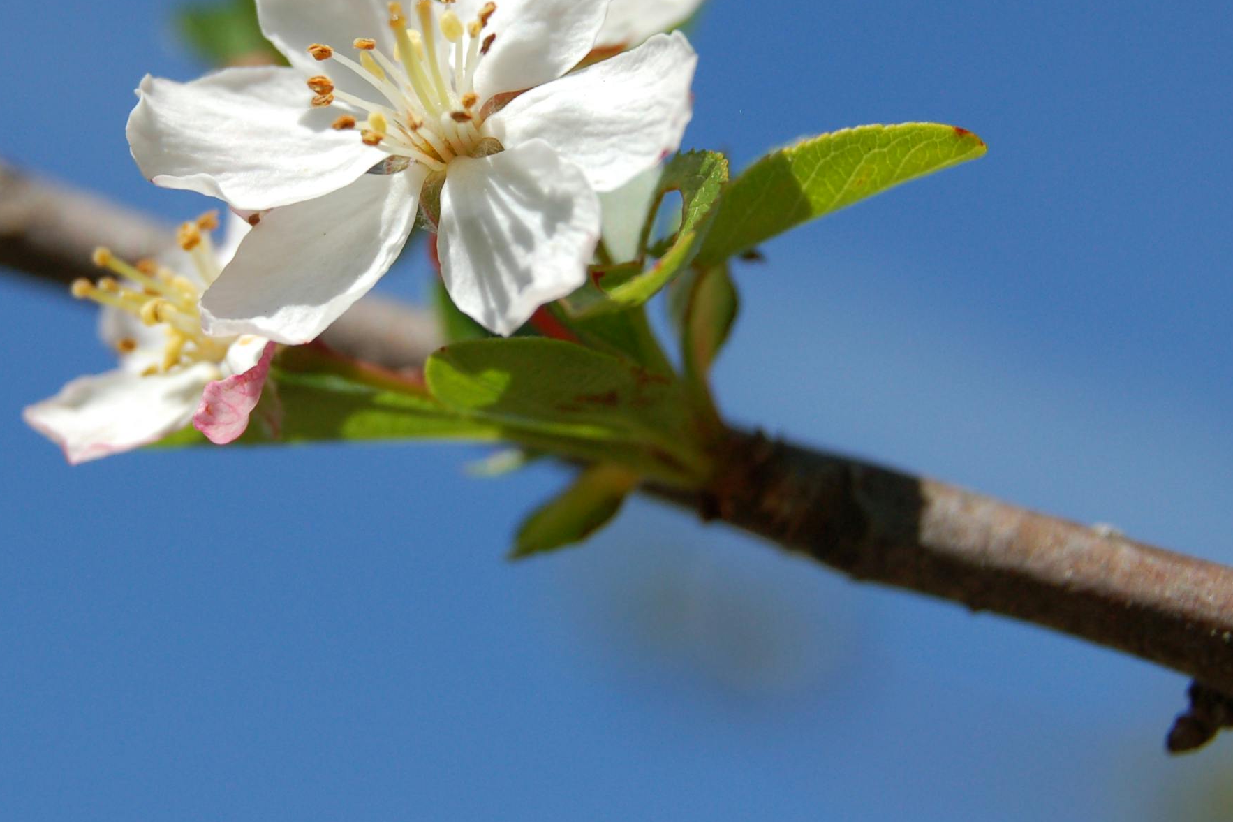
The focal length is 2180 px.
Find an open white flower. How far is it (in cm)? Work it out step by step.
Location: (424, 113)
Opposite edges: (163, 185), (680, 38)
Span in pixels = √((680 − 163)² + (185 − 38)²) = 537 px
Actual span ≈ 3.7 cm
Distance = focal length × actual span ÷ span in pixels = 2180 × 3.7 ÷ 537 = 15.0 cm
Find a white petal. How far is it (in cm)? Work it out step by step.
Location: (243, 138)
Opposite edges: (126, 121), (378, 157)
Span in pixels = √((378 − 126)² + (157 − 121)²) = 255 px
Actual span ≈ 1.8 cm
Distance = focal length × actual span ÷ span in pixels = 2180 × 1.8 ÷ 255 = 15.4 cm
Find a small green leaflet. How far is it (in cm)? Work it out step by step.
Location: (827, 179)
Opposite edges: (701, 248), (963, 128)
Span in pixels = √((963 − 701)² + (248 − 128)²) = 288 px
Actual span ≈ 1.9 cm
Distance = focal length × actual span ÷ span in pixels = 2180 × 1.9 ÷ 288 = 14.4 cm
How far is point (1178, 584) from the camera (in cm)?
15.3
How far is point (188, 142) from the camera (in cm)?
15.1
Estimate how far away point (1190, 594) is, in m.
0.152
